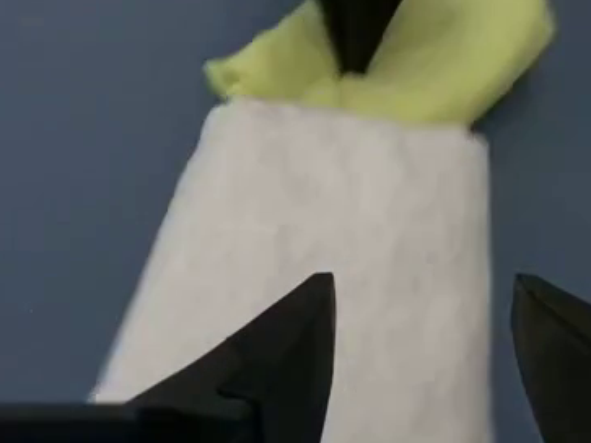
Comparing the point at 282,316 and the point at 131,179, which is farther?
the point at 131,179

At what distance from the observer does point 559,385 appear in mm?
79

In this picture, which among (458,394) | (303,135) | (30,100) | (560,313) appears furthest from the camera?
(30,100)

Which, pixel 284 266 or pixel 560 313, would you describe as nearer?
pixel 560 313

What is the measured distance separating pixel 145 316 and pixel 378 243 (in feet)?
0.335

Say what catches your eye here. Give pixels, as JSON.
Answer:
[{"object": "white roll", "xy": [337, 266]}]

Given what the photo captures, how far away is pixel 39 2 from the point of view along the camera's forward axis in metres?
0.471

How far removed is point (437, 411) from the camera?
0.195 meters

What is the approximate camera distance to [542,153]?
1.094ft

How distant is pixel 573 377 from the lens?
0.074 metres

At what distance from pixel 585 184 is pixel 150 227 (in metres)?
0.273

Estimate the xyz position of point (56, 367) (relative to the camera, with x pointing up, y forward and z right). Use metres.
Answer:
(-0.074, 0.291, -0.119)

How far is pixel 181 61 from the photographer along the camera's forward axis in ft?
1.365

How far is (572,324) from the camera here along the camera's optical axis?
0.076 m

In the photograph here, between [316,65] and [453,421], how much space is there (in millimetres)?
229

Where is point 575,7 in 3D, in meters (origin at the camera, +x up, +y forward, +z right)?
(0.186, 0.417, 0.241)

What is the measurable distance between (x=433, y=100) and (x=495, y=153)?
2.41 inches

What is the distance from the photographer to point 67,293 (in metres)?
0.315
